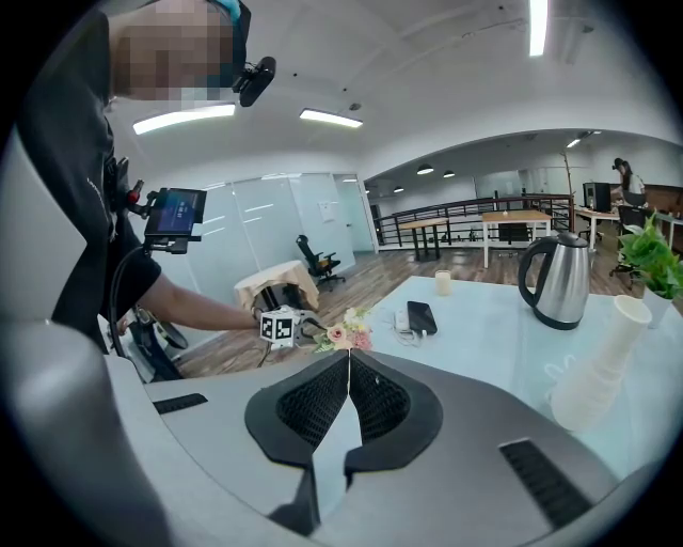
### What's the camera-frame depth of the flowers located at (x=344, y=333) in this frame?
I'd estimate 33.1 cm.

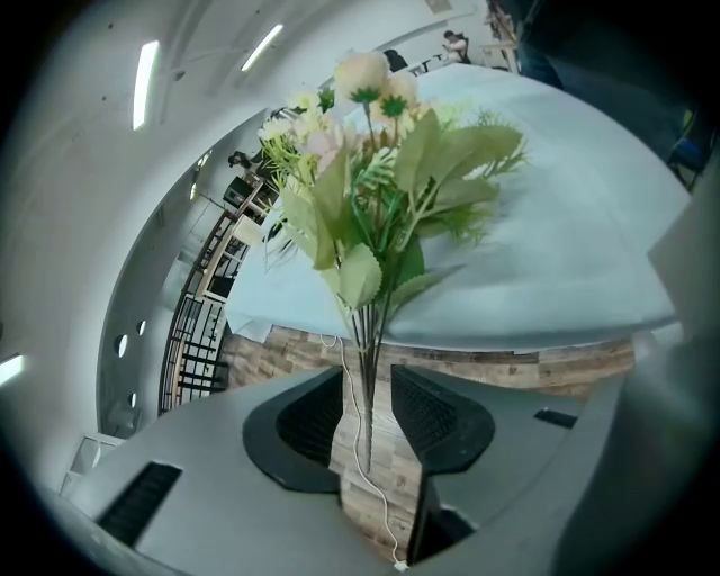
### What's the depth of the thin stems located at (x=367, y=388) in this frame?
I'd estimate 9.6 cm.

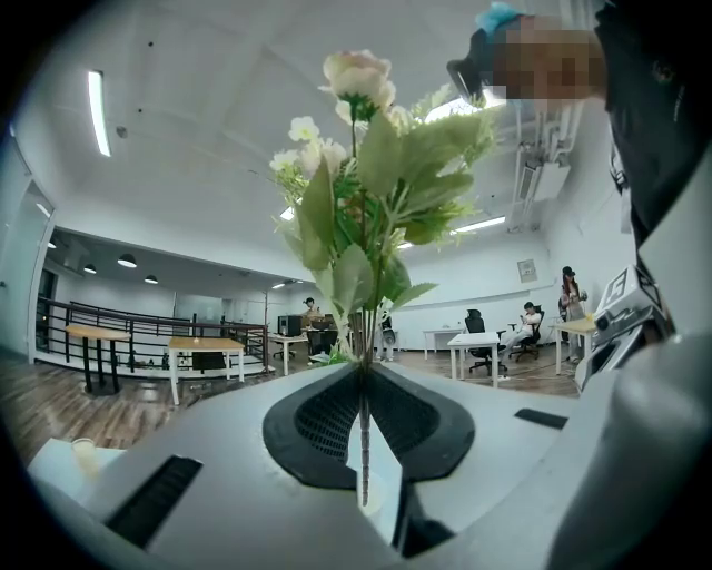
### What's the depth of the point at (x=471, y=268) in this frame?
I'd estimate 433.4 cm.

